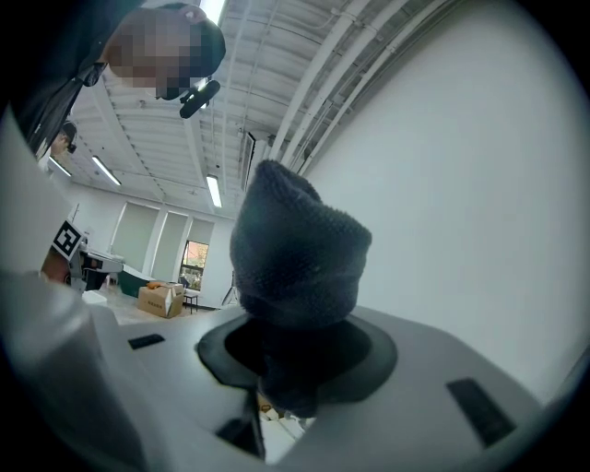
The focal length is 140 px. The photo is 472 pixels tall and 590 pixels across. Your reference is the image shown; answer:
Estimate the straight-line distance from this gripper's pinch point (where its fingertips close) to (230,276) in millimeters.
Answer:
4096

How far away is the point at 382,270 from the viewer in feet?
1.778

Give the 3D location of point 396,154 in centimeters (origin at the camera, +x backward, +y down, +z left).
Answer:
(-55.0, -38.3, -47.1)

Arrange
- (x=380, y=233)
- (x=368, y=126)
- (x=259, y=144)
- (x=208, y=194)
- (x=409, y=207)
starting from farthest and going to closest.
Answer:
(x=208, y=194) > (x=259, y=144) > (x=368, y=126) > (x=380, y=233) > (x=409, y=207)

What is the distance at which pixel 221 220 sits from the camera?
3867 millimetres

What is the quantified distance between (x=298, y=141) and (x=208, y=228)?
3.761 m

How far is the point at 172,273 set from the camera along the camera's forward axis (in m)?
2.940

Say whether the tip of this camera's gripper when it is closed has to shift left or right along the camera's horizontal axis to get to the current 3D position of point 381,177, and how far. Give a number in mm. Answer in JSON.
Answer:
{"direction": "right", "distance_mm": 422}

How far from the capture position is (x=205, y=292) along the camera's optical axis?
3171 mm

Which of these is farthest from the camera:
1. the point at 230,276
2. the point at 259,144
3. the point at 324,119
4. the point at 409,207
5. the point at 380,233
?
the point at 230,276

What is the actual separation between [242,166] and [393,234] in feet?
6.873

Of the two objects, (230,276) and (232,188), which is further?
(230,276)

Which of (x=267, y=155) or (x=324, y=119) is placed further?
(x=267, y=155)

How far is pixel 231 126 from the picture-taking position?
4.608ft

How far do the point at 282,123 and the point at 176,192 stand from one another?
356.0 centimetres

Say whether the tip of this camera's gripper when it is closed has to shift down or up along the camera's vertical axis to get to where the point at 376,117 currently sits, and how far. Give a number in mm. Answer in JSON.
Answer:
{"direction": "up", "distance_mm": 807}

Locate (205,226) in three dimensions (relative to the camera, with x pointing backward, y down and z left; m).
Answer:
(-3.706, -0.194, 2.840)

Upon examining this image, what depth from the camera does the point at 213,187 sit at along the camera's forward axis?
7.149 ft

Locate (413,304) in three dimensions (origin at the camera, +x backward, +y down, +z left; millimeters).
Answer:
(-379, 253, -397)

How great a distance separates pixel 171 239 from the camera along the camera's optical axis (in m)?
3.151

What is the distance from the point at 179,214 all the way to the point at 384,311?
16.316 ft

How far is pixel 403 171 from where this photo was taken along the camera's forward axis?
1.688 ft

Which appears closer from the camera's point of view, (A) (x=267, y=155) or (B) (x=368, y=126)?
(B) (x=368, y=126)

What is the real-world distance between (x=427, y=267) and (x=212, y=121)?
2.322 m

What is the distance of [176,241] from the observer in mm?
3212

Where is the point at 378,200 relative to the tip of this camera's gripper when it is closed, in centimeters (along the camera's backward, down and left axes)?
(-52.7, -21.4, -39.5)

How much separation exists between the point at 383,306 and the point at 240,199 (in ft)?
11.125
